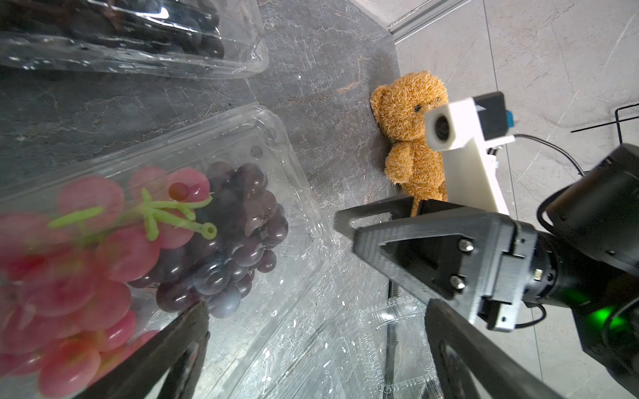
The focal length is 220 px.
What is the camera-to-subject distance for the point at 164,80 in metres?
0.167

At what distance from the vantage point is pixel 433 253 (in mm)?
140

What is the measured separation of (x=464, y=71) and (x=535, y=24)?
127mm

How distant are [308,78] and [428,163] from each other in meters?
0.256

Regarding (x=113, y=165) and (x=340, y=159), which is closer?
(x=113, y=165)

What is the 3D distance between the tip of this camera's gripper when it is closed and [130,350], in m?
0.099

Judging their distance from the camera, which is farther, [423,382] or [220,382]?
[423,382]

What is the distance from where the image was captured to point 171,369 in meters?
0.080

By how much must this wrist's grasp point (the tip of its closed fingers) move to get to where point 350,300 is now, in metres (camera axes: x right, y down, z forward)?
(0.043, 0.090, 0.210)

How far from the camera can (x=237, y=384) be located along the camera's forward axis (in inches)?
7.21

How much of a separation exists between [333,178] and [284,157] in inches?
3.40

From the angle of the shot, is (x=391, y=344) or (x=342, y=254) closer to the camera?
(x=342, y=254)

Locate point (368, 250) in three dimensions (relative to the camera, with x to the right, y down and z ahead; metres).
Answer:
(0.029, 0.033, 0.131)

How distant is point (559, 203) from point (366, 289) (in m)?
0.243

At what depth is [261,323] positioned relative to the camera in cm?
20.5

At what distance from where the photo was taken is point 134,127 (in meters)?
0.152

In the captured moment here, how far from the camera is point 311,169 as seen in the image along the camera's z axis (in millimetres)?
276

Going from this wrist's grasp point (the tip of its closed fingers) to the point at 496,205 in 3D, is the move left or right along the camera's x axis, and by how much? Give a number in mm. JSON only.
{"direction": "right", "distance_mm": 112}

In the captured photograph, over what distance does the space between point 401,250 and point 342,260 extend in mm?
172

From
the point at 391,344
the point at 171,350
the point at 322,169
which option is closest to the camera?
the point at 171,350

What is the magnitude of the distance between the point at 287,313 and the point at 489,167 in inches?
8.25

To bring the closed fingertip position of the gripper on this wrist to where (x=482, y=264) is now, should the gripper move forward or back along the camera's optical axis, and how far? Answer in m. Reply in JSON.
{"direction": "forward", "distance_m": 0.028}

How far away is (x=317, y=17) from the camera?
0.319 metres

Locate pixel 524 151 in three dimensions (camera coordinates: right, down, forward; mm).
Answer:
(439, -78, 476)

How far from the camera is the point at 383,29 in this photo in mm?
496

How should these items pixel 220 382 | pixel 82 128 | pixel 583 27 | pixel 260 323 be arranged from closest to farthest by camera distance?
pixel 82 128 → pixel 220 382 → pixel 260 323 → pixel 583 27

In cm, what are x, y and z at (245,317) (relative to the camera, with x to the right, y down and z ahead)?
(-6.3, 10.3, 19.5)
